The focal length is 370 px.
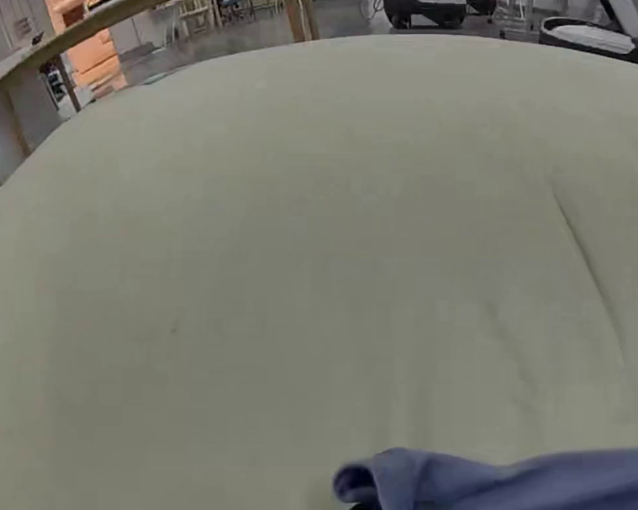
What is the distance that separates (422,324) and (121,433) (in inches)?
5.77

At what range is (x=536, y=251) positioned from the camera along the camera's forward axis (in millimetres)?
177

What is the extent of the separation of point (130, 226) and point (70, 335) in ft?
0.341

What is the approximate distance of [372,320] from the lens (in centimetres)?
16.3

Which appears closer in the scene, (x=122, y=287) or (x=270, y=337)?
(x=270, y=337)

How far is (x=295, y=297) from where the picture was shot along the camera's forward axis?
0.599 ft

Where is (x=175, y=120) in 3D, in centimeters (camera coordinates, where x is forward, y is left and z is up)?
(47.2, 19.3, 18.5)

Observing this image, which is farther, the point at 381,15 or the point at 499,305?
the point at 381,15

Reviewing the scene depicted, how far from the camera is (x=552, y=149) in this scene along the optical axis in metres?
0.260

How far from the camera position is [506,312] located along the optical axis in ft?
0.496

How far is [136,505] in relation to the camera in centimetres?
11.9

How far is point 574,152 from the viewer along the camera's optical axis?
25.4 centimetres

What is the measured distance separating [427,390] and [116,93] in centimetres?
101.4

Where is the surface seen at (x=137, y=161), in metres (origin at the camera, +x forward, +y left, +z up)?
(0.389, 0.201, 0.110)

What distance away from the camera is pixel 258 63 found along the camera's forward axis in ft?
2.066

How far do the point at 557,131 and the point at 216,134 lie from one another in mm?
328

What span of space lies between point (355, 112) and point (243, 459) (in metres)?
0.319

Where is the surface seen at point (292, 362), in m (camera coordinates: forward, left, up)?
(0.155, 0.012, -0.045)

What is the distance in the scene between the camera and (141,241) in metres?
0.259

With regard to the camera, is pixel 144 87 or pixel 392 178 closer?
pixel 392 178

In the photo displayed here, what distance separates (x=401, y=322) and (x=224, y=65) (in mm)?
705

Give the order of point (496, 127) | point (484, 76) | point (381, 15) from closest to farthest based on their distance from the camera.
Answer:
point (496, 127) → point (484, 76) → point (381, 15)

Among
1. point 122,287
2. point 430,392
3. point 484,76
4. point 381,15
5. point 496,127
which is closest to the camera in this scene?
point 430,392
